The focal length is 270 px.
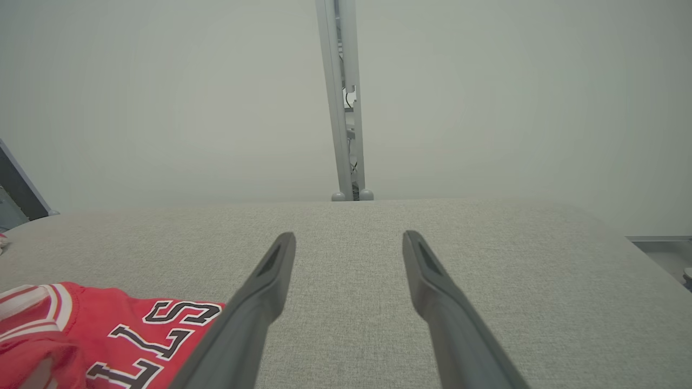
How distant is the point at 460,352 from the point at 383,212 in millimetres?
333

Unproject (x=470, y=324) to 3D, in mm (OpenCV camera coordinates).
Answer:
(31, 32, 67)

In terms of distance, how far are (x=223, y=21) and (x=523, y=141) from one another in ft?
2.39

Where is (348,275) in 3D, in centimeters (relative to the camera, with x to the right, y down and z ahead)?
(0.4, 8.2, 27.8)

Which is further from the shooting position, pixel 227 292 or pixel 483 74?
pixel 483 74

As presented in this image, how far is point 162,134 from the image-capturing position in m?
0.70

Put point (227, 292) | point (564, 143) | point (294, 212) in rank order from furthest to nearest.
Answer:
1. point (564, 143)
2. point (294, 212)
3. point (227, 292)

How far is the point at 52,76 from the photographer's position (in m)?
0.64

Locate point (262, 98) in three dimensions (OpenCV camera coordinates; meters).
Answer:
(-0.196, -0.234, 0.636)

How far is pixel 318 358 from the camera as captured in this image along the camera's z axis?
0.20 meters

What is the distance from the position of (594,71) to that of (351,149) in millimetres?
548

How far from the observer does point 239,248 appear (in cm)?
33.4

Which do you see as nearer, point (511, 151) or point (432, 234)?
point (432, 234)

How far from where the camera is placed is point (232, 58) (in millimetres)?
598

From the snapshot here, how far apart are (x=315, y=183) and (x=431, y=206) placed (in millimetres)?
399

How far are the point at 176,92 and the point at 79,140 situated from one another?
355mm

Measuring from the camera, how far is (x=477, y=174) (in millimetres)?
683

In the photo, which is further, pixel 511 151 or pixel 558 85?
pixel 511 151

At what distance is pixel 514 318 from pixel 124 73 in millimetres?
884

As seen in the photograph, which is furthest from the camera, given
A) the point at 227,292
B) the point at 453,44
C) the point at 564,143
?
the point at 564,143

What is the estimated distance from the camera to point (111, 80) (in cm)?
63.8

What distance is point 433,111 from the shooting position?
2.038 ft

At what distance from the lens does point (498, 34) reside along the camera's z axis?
0.53 meters
